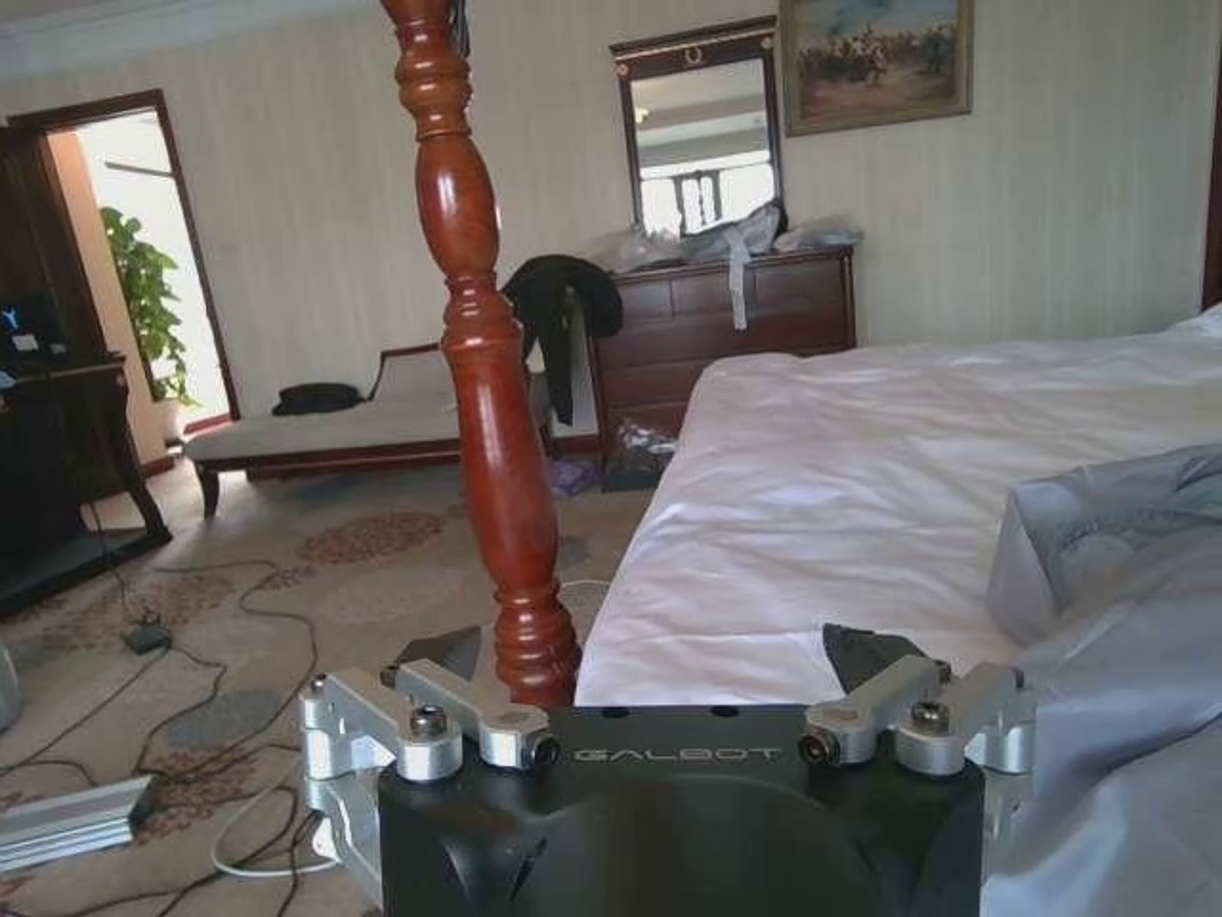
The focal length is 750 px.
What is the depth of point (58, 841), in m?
1.323
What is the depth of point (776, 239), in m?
3.258
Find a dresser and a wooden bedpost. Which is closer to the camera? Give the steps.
Dresser: pixel (646, 367), depth ~ 337.1 cm
Wooden bedpost: pixel (503, 457), depth ~ 81.6 cm
Depths: 81.6 < 337.1
Closer: wooden bedpost
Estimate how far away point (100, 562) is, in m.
2.937
